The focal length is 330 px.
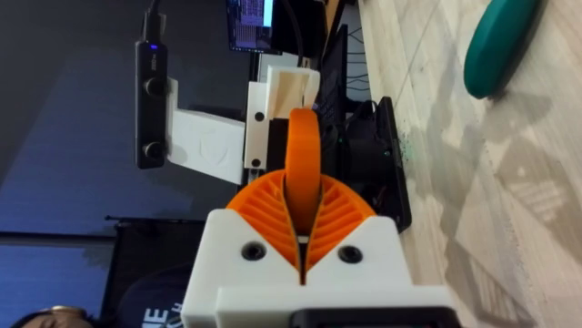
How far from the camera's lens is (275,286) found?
110 mm

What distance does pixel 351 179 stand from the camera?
0.438m

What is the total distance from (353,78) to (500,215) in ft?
6.185

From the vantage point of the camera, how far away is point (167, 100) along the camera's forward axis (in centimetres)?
32.7

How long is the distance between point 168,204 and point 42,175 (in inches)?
28.41

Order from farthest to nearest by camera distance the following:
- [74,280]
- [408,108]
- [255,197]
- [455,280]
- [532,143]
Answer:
[74,280]
[408,108]
[455,280]
[532,143]
[255,197]

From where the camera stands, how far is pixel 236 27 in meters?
1.793

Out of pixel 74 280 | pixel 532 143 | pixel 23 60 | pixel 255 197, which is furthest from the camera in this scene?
pixel 23 60

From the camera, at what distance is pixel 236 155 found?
313 millimetres

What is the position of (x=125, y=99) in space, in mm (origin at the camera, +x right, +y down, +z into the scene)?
(-1083, -379, 2118)

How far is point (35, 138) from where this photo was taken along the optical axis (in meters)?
1.952

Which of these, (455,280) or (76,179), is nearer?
(455,280)

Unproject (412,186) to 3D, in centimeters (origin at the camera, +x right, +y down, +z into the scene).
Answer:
(14.4, 3.3, 40.7)

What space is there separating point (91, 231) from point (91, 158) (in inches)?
16.96

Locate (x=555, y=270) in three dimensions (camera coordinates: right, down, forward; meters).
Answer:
(0.164, 0.070, 0.209)

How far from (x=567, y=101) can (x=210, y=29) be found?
8.396ft

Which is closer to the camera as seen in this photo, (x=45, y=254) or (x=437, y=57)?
(x=437, y=57)

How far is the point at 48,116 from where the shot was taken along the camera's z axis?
6.588ft

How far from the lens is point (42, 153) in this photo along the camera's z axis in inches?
75.81

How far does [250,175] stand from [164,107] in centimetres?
11.0

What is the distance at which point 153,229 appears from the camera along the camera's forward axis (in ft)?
5.169

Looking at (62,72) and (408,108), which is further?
(62,72)

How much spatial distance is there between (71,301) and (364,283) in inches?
80.83
